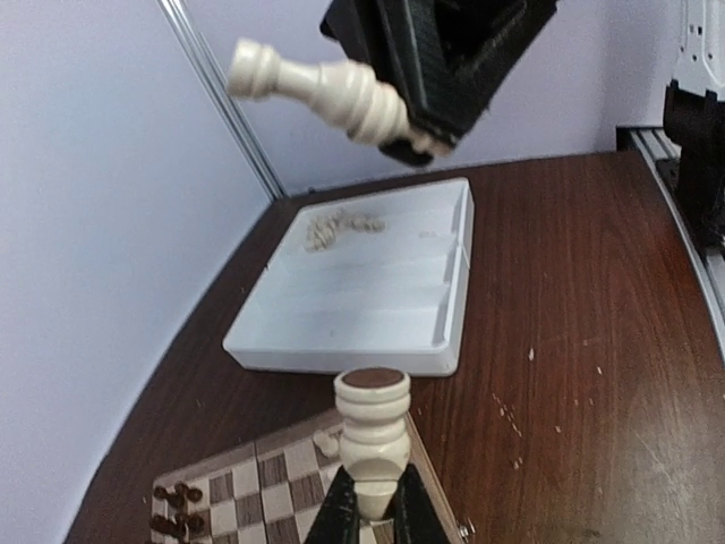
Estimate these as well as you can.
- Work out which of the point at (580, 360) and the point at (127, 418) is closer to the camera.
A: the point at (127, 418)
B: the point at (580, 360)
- B
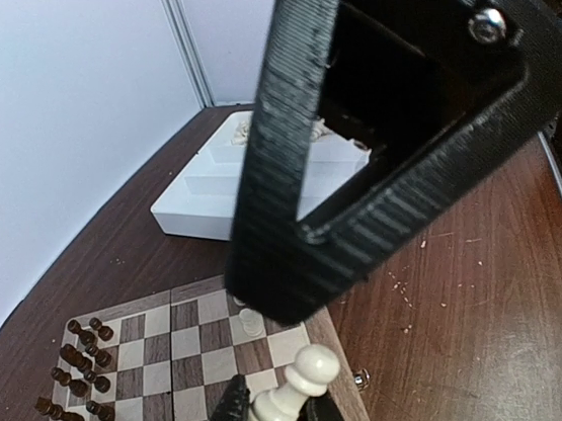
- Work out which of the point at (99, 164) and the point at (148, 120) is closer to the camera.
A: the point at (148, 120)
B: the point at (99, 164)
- B
